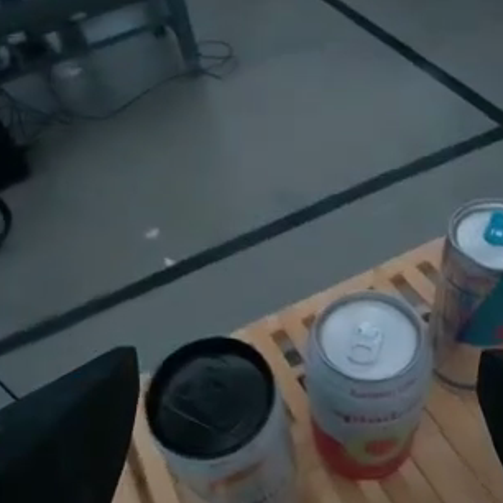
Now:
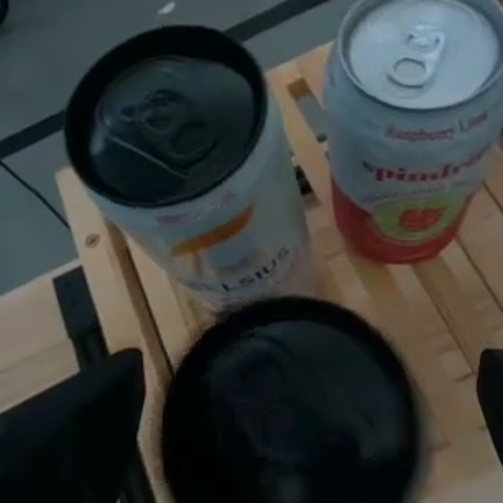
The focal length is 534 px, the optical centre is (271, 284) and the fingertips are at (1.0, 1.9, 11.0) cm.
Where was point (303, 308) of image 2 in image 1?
out of view
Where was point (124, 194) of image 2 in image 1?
[185, 450]
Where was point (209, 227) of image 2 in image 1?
[238, 470]
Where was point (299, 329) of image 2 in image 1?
out of view
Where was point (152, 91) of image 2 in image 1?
[201, 380]
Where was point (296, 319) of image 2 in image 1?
out of view
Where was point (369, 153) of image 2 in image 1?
[339, 406]
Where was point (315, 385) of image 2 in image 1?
out of view
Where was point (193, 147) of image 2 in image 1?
[229, 417]
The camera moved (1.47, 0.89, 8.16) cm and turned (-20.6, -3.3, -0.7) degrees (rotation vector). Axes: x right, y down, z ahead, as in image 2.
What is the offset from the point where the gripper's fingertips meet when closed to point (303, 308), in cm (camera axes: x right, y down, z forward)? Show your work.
Match in image 1: out of view, so can't triangulate
Depth ≈ 10.9 cm
Right of the camera = (x - centre x) × depth / focal length = (303 - 271) × 10.9 / 534 = 0.7 cm
Down from the camera = (y - centre y) × depth / focal length = (308 - 284) × 10.9 / 534 = 0.5 cm
Offset = (right, down, depth) - fingertips = (0.7, 0.5, 10.9) - (1.0, 1.9, 11.0) = (-0.3, -1.4, -0.1) cm
If I closed now, would that point be between the fingertips? maybe
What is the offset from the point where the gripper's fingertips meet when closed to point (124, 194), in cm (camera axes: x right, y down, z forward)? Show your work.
Match in image 1: (185, 450)
Lens distortion: small
Without the rotation = (185, 450) rotated by (20.6, 3.3, 0.7) degrees = (219, 252)
Disparity in x = 219 - 124 = 95 px
Pixels from centre = 219 - 271 = -52 px
Depth = (focal length × move right - pixels from centre × move ahead) / disparity = (534 × 1.47 - (-52) × 8.16) / 95 = (784.98 - (-424.32)) / 95 = 1209.3 / 95 = 12.7 cm
Right of the camera = (x - centre x) × depth / focal length = (124 - 271) × 12.7 / 534 = -3.5 cm
Down from the camera = (y - centre y) × depth / focal length = (194 - 284) × 12.7 / 534 = -2.1 cm
Offset = (right, down, depth) - fingertips = (-3.5, -2.1, 12.7) - (1.0, 1.9, 11.0) = (-4.5, -4.0, 1.7) cm
If I closed now, would that point be between the fingertips? no
